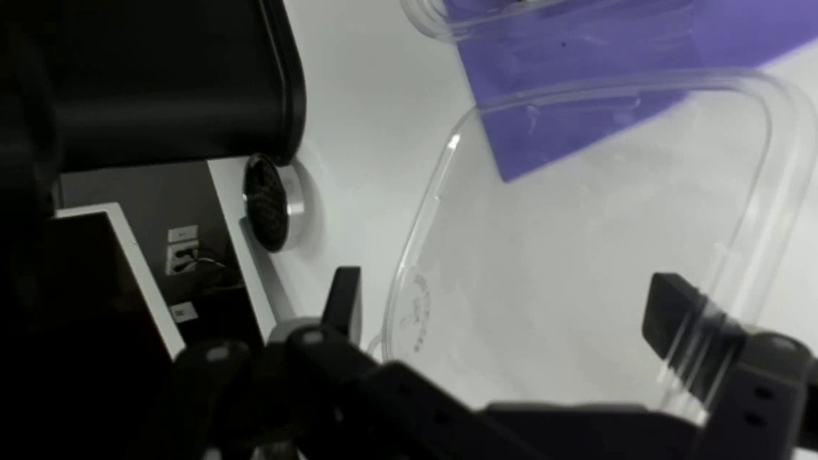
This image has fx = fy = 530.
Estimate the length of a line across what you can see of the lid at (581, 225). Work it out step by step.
Actual size ≈ 19.3 cm
Edge pixels: (434, 171), (763, 294)
Size in pixels = √((763 − 434)² + (294 − 171)²) = 351 px
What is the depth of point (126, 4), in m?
0.41
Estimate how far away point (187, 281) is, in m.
2.07
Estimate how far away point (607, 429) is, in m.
0.09
